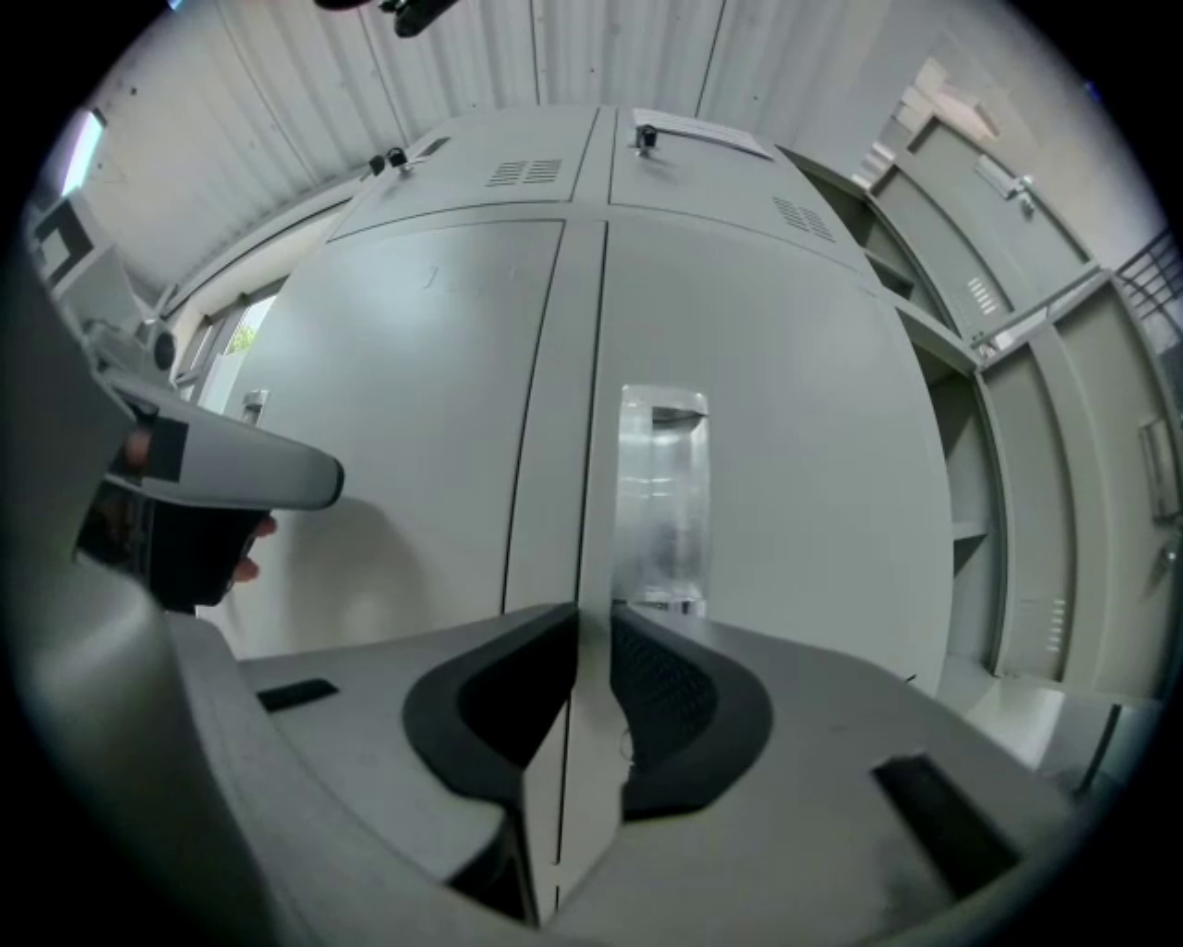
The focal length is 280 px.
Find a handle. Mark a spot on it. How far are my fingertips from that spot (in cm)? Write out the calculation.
Where the fingertips would meet: at (574, 598), depth: about 10.7 cm
Handle: at (664, 496), depth: about 12.0 cm
Forward = object depth - fingertip depth = 12.0 - 10.7 = 1.3 cm
Right of the fingertips: about 3.9 cm
Down from the fingertips: about -4.0 cm
Total distance = sqrt(forward^2 + right^2 + down^2) = sqrt(1.3^2 + 3.9^2 + (-4.0)^2) = 5.7 cm
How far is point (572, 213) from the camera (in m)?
0.171
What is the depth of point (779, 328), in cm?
14.9
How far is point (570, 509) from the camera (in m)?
0.116
